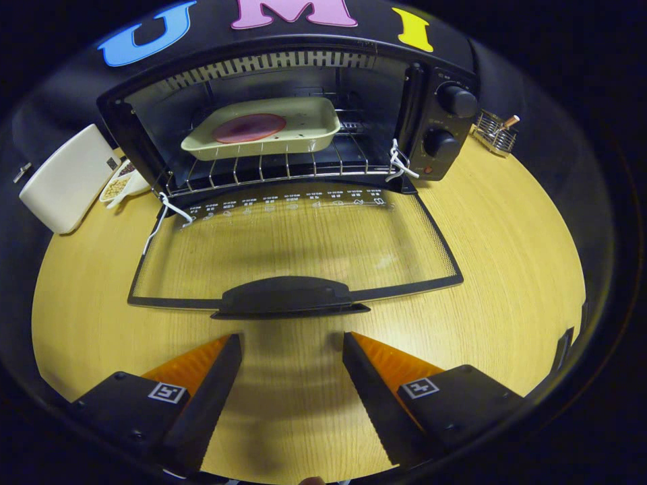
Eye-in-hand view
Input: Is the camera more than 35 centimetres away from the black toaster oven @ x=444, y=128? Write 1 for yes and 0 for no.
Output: 0
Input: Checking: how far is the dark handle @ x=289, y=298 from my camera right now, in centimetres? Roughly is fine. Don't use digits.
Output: seventeen centimetres
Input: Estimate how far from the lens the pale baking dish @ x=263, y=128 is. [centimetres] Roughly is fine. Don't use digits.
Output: nineteen centimetres
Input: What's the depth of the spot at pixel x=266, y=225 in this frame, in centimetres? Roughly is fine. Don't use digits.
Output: twenty-two centimetres
